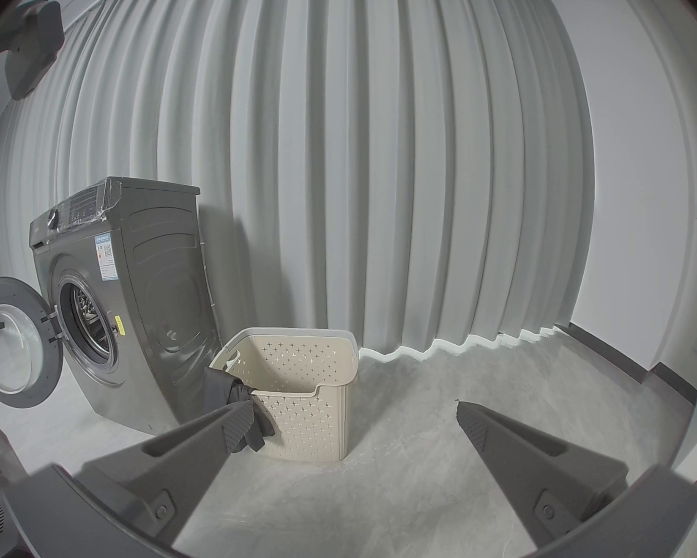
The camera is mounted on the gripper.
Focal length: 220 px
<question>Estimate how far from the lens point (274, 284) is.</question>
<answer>Approx. 99.5 cm.</answer>
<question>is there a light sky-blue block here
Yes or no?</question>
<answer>No.</answer>
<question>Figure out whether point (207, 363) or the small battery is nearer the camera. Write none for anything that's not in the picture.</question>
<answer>none</answer>
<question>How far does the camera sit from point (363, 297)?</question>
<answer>Approx. 104.1 cm.</answer>
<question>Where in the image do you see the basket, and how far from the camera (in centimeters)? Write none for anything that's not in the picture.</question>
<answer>(316, 409), 47.5 cm</answer>
